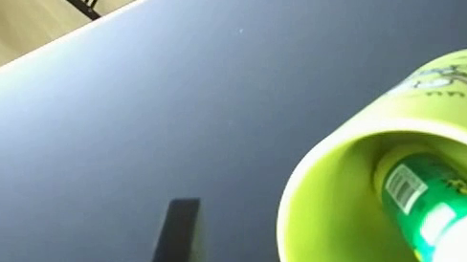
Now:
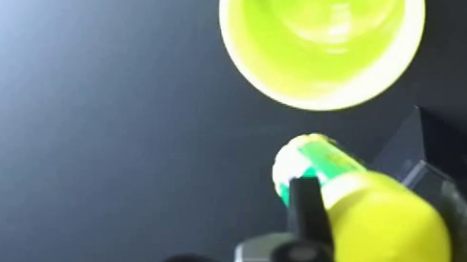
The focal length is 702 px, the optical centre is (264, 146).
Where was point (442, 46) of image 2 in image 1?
out of view
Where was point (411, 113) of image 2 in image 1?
out of view
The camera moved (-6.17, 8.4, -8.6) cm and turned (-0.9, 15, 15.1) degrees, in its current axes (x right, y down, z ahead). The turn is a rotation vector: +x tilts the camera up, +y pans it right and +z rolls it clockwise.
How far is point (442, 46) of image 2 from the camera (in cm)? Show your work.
Match in image 1: out of view, so can't triangulate
Depth by eye ~ 39.1 cm
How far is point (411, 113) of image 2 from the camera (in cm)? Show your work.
Match in image 1: out of view, so can't triangulate
Depth by eye ~ 41.0 cm
